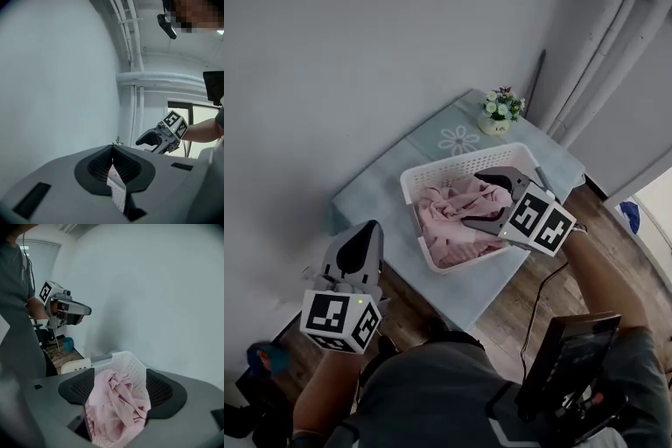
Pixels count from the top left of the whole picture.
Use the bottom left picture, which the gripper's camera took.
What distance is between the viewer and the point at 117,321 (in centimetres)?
59.4

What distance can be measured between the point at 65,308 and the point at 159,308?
0.519 metres

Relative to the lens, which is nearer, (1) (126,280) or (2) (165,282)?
(2) (165,282)

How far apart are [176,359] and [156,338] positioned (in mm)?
248

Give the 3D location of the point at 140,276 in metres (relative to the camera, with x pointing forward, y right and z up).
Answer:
(0.370, 0.205, 0.451)

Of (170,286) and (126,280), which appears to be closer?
(170,286)

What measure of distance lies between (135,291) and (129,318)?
0.716 feet

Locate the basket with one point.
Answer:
(128,362)

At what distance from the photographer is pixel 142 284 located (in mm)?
385

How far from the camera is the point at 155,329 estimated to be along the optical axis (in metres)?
0.425

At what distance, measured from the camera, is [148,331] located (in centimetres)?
45.6

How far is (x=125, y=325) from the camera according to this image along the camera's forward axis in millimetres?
561

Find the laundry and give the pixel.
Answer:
(115,407)

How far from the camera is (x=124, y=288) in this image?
473 mm

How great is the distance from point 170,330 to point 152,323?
0.444ft

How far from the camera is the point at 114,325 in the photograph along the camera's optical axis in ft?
2.043

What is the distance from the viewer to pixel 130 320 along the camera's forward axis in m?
0.521

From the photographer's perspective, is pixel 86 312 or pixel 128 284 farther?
pixel 128 284

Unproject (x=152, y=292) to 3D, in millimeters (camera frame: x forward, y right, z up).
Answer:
(361, 280, 312)
